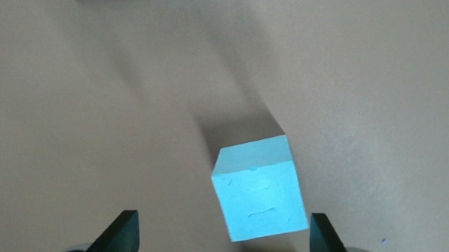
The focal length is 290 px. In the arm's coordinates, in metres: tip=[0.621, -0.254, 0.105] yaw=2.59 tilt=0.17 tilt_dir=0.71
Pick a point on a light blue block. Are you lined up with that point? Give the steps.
Light blue block: pixel (256, 189)
Going straight down, the gripper lands at: (233, 184)
Gap right in the image ≈ 0.017 m
Gap up in the image ≈ -0.005 m
Image right, in the arm's axes = (cos(yaw), sin(yaw)) = (cos(2.59), sin(2.59)) = (-0.852, 0.524)
Image up, in the arm's axes = (-sin(yaw), cos(yaw)) = (-0.524, -0.852)
Move = gap right * image right + gap up * image up = 0.017 * (-0.852, 0.524) + (-0.005) * (-0.524, -0.852) = (-0.012, 0.013) m
Target = tip + move = (0.621, -0.254) + (-0.012, 0.013) = (0.609, -0.241) m
Distance to move = sqrt((-0.012)^2 + 0.013^2) = 0.018 m
Lined up (within 0.02 m)? 0.018 < 0.02, so yes
